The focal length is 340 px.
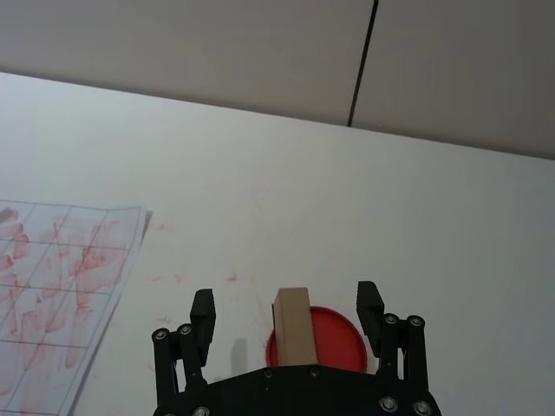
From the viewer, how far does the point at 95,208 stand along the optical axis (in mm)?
306

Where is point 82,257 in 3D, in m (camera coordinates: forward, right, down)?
(0.273, -0.159, 0.040)

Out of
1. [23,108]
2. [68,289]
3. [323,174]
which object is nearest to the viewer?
[68,289]

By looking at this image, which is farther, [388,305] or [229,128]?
[229,128]

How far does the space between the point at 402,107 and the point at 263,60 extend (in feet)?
0.550

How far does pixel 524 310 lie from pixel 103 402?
31.1 cm

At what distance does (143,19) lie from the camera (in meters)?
0.378

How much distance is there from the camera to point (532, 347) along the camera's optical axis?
0.249 m

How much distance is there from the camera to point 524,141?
0.387 metres

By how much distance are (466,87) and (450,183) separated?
107mm

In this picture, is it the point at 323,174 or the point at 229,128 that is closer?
the point at 323,174

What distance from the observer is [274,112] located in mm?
422

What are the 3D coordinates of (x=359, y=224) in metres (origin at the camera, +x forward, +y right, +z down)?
(0.312, 0.073, 0.015)

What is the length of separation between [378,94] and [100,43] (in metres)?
0.336

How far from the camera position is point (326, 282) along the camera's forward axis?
27.3 cm

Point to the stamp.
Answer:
(292, 324)

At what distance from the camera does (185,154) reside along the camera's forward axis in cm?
35.4

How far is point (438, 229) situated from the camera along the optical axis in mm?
313
